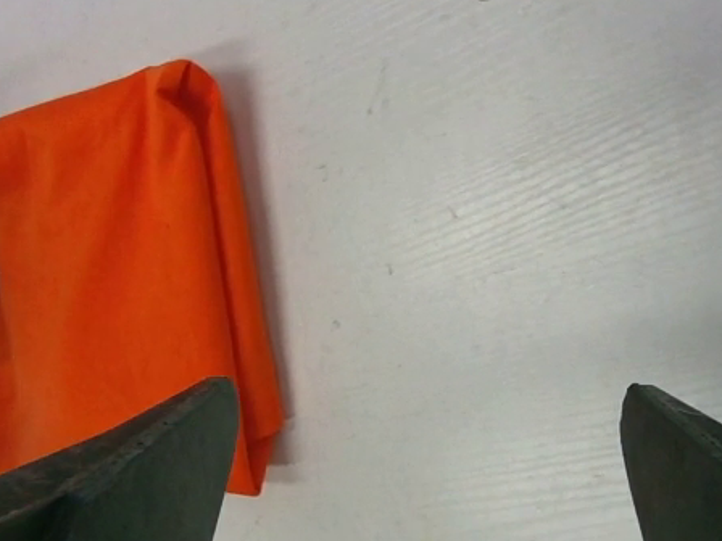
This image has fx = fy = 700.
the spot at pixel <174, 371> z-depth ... 0.35m.
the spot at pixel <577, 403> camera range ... 0.26m.
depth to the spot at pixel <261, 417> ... 0.32m.
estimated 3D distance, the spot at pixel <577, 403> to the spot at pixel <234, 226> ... 0.17m.
